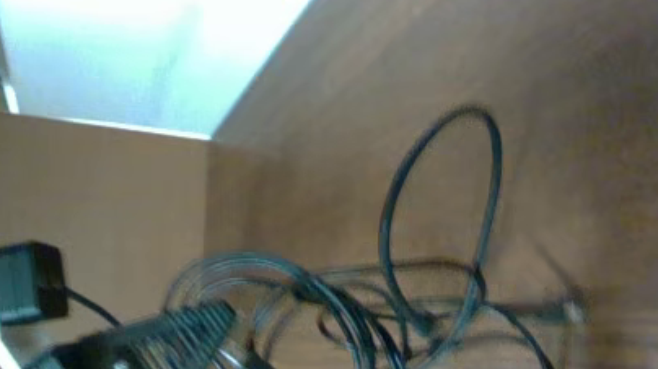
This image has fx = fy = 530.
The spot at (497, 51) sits 349 mm from the camera.
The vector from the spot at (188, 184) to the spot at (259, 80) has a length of 299 mm.
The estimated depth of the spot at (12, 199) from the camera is 844 mm.
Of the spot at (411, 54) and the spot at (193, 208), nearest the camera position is the spot at (411, 54).
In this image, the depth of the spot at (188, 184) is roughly 989 mm.
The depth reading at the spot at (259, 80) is 795 mm.
